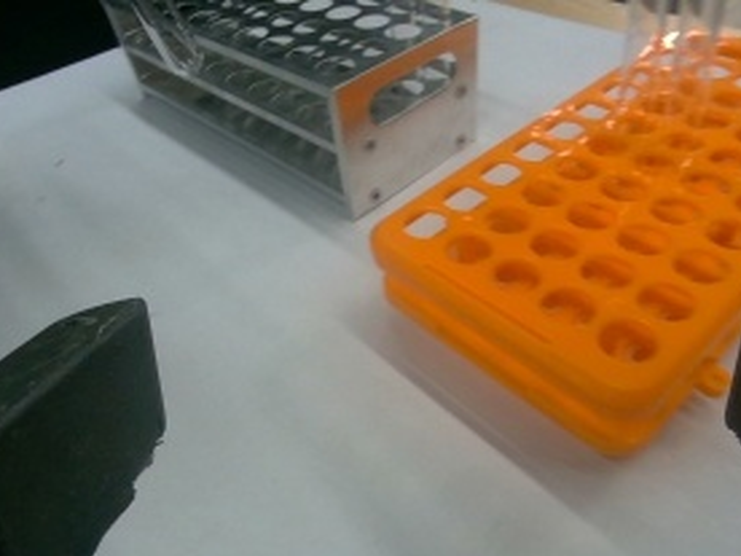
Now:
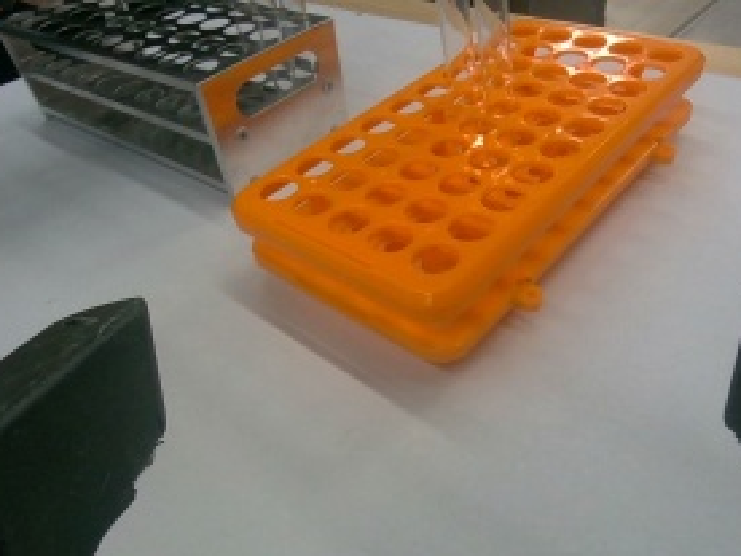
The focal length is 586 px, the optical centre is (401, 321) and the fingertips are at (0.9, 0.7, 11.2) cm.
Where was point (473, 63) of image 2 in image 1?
[632, 77]
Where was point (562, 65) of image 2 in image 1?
out of view
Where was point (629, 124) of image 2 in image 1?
out of view
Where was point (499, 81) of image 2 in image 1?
[669, 105]
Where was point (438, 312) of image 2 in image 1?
[630, 409]
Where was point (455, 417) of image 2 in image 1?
[623, 520]
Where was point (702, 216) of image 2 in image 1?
out of view
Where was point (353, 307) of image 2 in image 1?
[508, 374]
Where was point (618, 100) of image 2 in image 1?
out of view
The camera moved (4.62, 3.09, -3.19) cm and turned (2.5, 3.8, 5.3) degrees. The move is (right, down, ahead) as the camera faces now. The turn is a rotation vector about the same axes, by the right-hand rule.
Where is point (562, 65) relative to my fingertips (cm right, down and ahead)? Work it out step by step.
In image 1: out of view, so can't triangulate
Depth by eye ≈ 31.8 cm
Right of the camera = (x − centre x) × depth / focal length = (562 − 401) × 31.8 / 586 = 8.7 cm
Down from the camera = (y − centre y) × depth / focal length = (65 − 321) × 31.8 / 586 = -13.9 cm
Offset = (right, down, depth) − fingertips = (8.7, -13.9, 31.8) − (0.9, 0.7, 11.2) = (7.8, -14.6, 20.6) cm
Between the fingers? no
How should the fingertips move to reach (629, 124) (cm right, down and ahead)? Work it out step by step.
In image 1: out of view, so can't triangulate
Depth by eye ≈ 27.0 cm
Right of the camera = (x − centre x) × depth / focal length = (629 − 401) × 27.0 / 586 = 10.5 cm
Down from the camera = (y − centre y) × depth / focal length = (124 − 321) × 27.0 / 586 = -9.1 cm
Offset = (right, down, depth) − fingertips = (10.5, -9.1, 27.0) − (0.9, 0.7, 11.2) = (9.6, -9.8, 15.8) cm
Between the fingers? no
